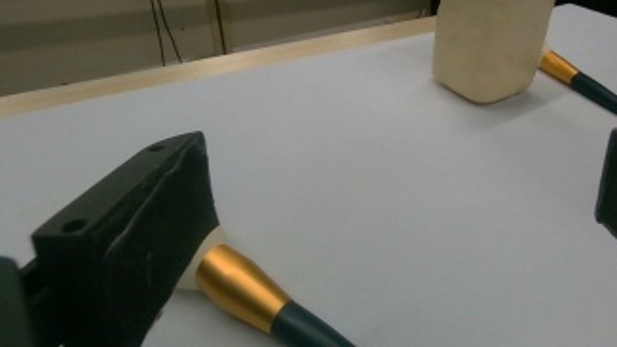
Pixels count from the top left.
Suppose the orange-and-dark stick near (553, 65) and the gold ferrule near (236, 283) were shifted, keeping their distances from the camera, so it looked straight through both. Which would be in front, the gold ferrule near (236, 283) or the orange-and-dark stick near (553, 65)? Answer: The gold ferrule
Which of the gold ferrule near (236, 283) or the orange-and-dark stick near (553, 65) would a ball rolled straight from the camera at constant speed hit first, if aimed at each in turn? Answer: The gold ferrule
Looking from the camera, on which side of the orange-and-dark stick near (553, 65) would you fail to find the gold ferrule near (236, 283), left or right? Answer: Right
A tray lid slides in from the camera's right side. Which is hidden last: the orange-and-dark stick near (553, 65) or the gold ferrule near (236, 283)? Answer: The gold ferrule
